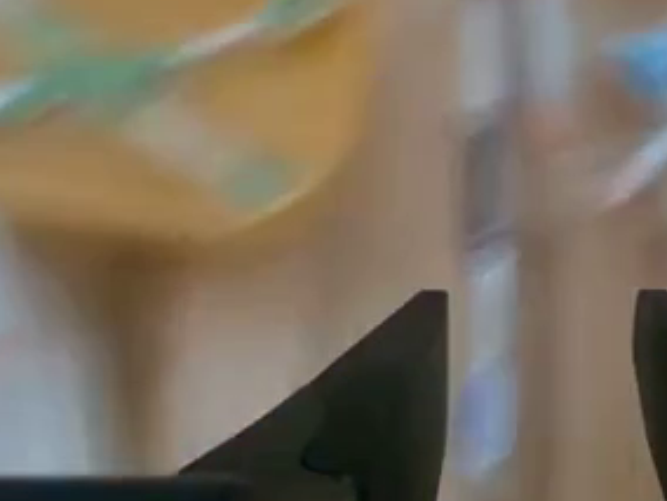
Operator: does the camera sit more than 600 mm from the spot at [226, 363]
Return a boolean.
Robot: False
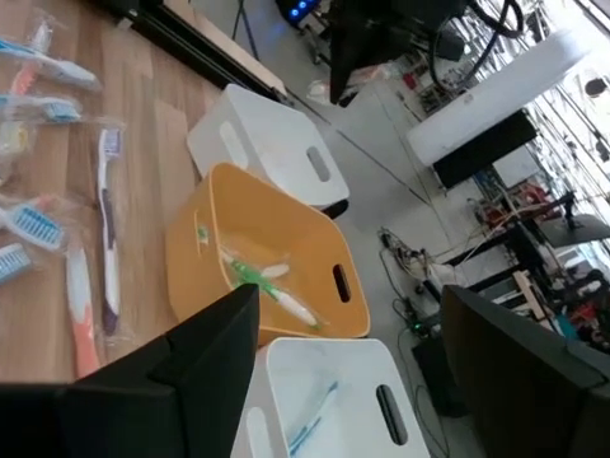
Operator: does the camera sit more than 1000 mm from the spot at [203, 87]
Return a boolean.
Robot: False
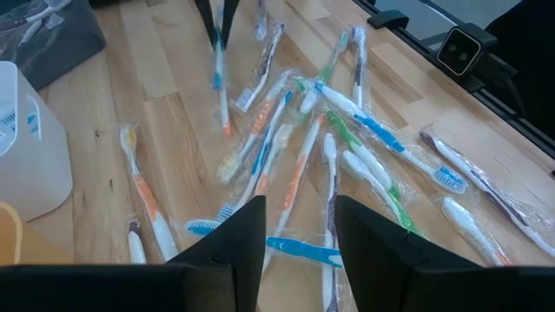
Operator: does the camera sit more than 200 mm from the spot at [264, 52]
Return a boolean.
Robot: True
